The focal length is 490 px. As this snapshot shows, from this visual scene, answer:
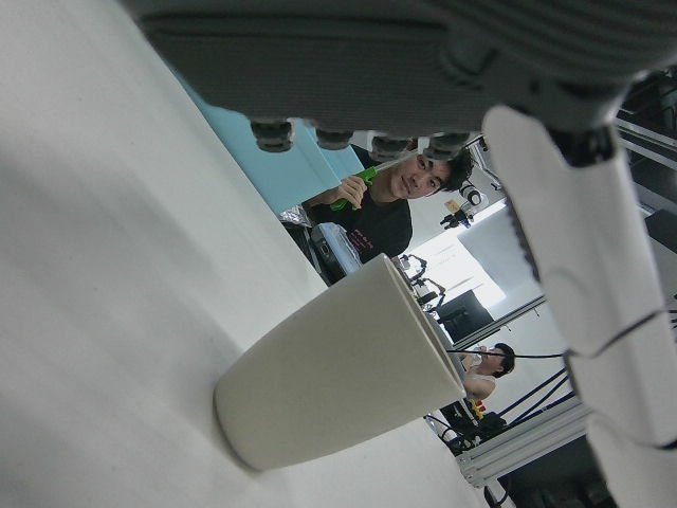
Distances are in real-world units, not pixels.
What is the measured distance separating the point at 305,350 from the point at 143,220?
12.6 centimetres

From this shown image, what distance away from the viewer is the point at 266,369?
0.740 feet

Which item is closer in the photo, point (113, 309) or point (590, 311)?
point (590, 311)

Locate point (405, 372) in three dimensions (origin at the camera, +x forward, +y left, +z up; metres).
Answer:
(0.203, -0.027, -0.050)

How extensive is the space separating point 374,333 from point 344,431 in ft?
0.158

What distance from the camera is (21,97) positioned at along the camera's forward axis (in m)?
0.228

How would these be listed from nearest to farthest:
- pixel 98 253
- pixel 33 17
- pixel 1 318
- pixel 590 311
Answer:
pixel 590 311, pixel 1 318, pixel 98 253, pixel 33 17

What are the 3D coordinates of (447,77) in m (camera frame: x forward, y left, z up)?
(0.081, -0.018, 0.029)

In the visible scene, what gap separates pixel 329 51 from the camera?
0.077 m

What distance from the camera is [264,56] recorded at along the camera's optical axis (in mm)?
80

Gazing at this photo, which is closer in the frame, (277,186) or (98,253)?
(98,253)

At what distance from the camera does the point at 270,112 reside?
0.093m

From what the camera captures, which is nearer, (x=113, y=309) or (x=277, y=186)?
(x=113, y=309)

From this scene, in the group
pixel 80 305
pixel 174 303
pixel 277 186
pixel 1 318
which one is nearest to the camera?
pixel 1 318

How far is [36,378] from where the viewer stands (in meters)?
0.152

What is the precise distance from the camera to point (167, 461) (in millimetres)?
187

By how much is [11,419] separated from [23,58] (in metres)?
0.196

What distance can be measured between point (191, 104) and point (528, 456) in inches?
29.10

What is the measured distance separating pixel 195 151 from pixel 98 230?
217mm

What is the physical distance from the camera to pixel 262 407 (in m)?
0.222

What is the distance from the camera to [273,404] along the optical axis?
0.220 meters

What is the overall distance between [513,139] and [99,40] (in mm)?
381

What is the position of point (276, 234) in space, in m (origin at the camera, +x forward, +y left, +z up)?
(0.539, 0.070, 0.019)
